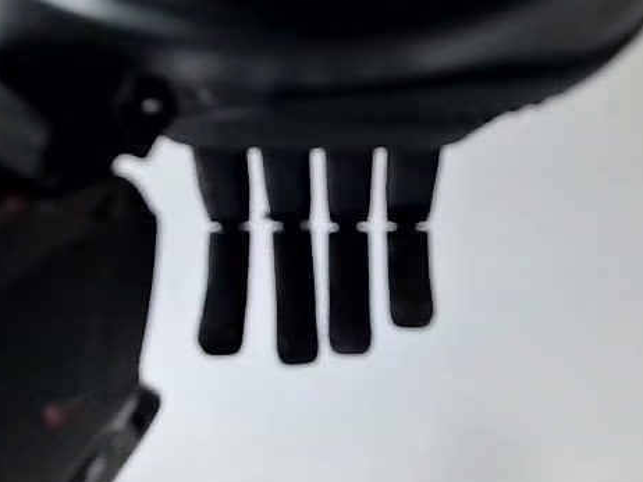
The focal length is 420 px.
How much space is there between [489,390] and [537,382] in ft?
0.165

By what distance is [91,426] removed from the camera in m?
0.071

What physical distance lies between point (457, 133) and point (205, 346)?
91mm

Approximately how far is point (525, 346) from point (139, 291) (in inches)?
17.41

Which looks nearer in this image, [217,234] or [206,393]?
[217,234]

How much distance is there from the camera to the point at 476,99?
69 mm

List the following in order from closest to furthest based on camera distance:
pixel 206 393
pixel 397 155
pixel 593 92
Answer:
1. pixel 397 155
2. pixel 593 92
3. pixel 206 393

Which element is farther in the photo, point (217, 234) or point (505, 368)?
point (505, 368)

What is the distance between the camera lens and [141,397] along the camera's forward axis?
8.0 centimetres

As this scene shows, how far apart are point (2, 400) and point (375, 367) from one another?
0.473m

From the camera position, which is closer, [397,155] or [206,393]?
[397,155]

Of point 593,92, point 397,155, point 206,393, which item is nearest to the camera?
point 397,155

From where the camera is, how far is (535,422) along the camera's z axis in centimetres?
42.7

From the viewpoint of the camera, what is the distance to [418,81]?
63 mm

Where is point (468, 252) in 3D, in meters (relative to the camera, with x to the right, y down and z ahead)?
(0.158, 0.013, 0.443)

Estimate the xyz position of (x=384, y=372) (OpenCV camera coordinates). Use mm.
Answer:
(75, 156, 492)

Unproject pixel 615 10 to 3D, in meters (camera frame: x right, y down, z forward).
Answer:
(0.037, -0.029, 0.051)

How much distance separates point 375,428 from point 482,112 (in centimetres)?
49.4

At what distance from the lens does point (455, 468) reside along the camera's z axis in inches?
18.49

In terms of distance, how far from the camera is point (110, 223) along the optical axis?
0.057m

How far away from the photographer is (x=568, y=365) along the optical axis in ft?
1.337

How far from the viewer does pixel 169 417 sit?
53.3cm

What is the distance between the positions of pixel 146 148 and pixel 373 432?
505 mm
